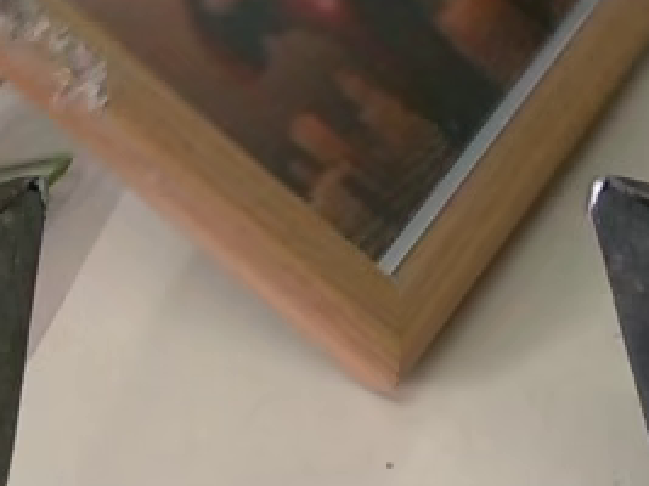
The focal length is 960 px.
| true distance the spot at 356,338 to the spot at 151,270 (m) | 0.102 |
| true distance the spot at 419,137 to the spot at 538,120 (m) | 0.026 |
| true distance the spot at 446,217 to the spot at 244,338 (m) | 0.061 |
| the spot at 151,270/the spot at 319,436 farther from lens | spot at 151,270 |
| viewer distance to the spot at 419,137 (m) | 0.198 |
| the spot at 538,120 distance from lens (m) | 0.203 |
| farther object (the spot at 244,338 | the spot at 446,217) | spot at 244,338 |
